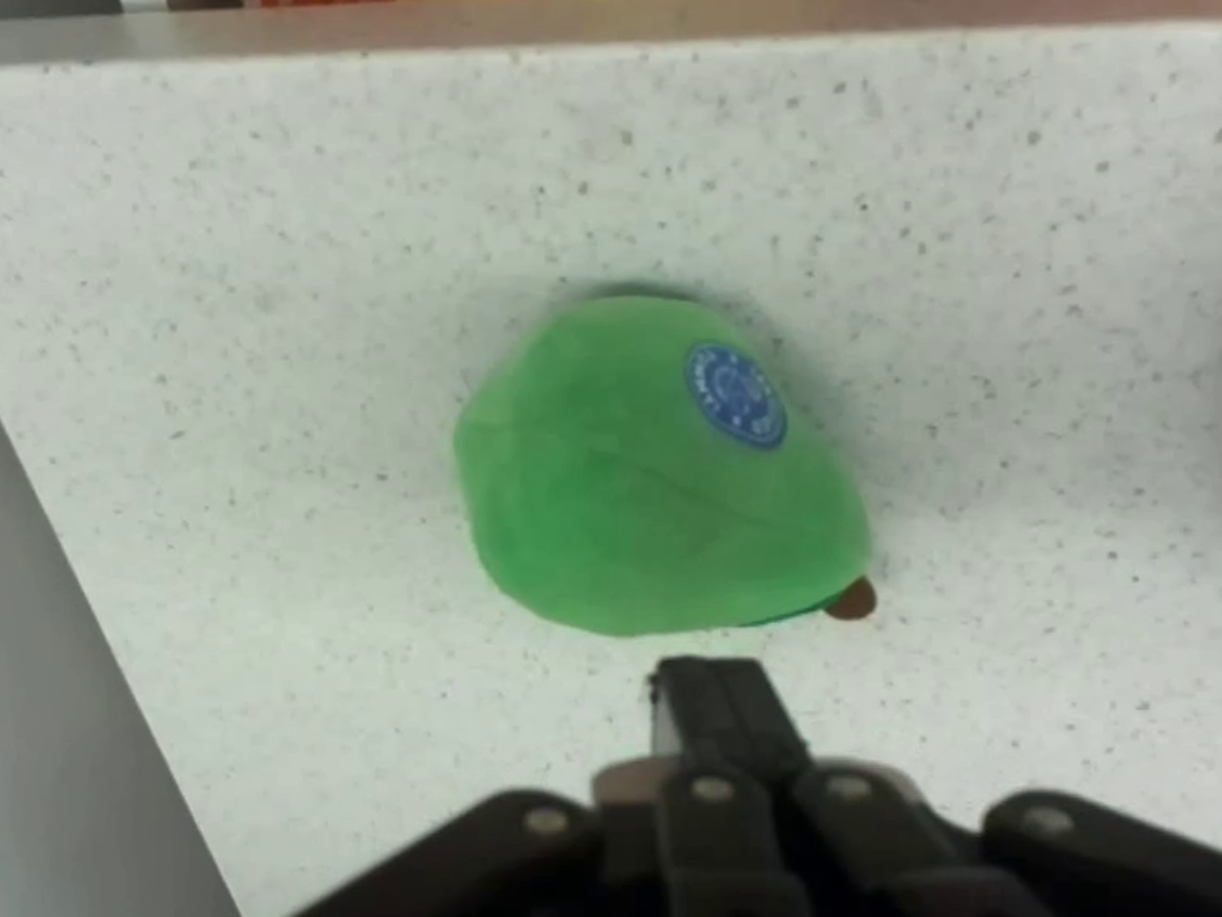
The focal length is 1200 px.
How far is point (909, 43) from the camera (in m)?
0.20
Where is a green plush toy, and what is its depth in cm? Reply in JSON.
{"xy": [664, 502], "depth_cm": 20.5}
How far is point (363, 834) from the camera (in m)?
0.41
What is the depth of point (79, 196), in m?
0.26
